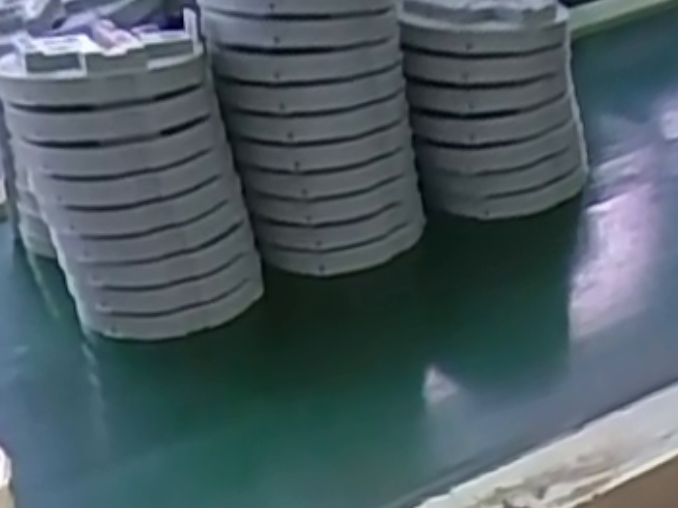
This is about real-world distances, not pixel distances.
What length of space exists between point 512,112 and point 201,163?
0.644ft

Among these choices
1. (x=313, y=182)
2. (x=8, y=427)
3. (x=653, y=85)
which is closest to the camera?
(x=8, y=427)

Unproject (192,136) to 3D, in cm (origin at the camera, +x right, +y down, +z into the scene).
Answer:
(-7.3, -5.8, 59.8)

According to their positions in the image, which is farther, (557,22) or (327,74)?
(557,22)

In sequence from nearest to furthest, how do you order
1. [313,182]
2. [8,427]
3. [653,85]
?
[8,427], [313,182], [653,85]

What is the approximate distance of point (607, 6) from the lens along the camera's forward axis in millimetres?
1052

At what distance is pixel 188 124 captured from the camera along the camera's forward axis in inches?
23.39

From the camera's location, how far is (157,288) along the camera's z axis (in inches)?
24.67

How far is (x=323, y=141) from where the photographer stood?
641mm

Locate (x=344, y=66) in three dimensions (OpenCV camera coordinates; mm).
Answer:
(3, -97, 625)

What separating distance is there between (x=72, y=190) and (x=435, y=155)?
0.23 m

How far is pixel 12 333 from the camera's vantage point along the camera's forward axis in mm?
664

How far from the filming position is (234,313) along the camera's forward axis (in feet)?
2.17

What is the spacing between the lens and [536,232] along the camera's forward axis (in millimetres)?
741

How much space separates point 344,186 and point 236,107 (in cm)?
7.3

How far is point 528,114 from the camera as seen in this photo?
27.81 inches

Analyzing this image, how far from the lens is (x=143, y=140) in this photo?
58.1cm

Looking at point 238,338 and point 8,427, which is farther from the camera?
point 238,338

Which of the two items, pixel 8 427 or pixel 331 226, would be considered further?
pixel 331 226

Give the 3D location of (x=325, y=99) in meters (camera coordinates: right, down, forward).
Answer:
(-0.007, -0.080, 0.627)

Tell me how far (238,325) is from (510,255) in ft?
0.58

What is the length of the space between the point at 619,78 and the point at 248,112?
43.7cm

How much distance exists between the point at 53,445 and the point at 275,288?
16.8 centimetres
